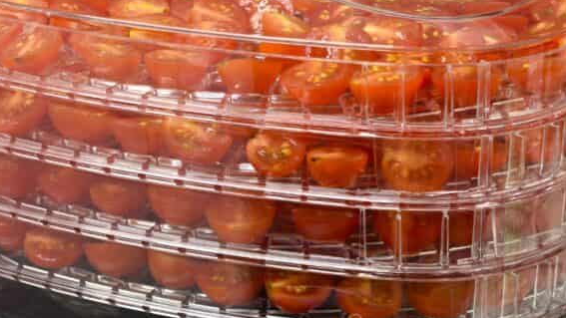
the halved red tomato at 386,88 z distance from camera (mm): 829
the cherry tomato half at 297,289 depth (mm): 873
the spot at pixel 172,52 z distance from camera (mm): 862
